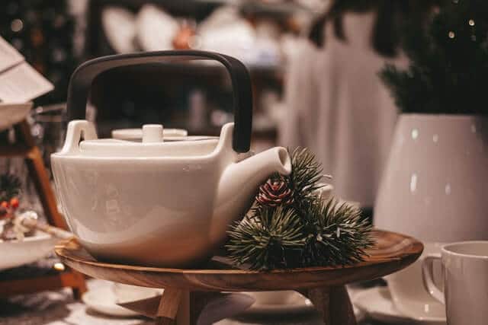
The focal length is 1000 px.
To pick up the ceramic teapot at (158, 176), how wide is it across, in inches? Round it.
8 in
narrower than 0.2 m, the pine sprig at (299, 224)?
yes
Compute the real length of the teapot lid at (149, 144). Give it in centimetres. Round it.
Approximately 13 cm.
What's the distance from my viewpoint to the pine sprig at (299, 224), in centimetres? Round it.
Around 92 cm.
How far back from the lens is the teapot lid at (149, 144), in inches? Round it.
36 in from the camera.
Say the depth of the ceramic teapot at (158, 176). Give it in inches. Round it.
About 35 in.
